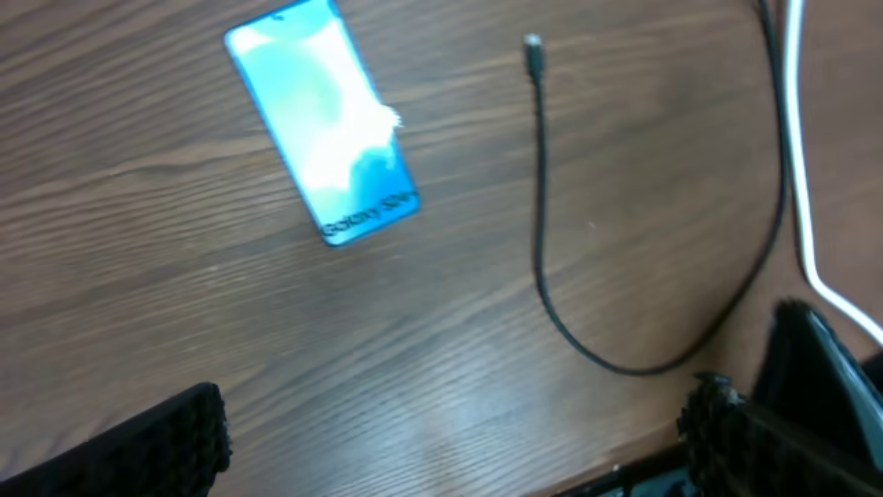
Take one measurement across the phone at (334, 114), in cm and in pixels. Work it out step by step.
Actual span ≈ 7.7 cm
Opposite edges: (276, 144), (377, 93)
Span in pixels = sqrt((377 - 276)^2 + (144 - 93)^2) = 113 px
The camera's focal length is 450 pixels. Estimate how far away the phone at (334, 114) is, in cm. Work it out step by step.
Depth = focal length * actual span / span in pixels = 450 * 7.7 / 113 = 30.7 cm
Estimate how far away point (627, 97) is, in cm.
34.6
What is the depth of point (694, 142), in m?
0.363
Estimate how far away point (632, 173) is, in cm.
35.9
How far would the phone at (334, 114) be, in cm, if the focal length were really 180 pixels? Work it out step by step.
Depth = focal length * actual span / span in pixels = 180 * 7.7 / 113 = 12.3 cm
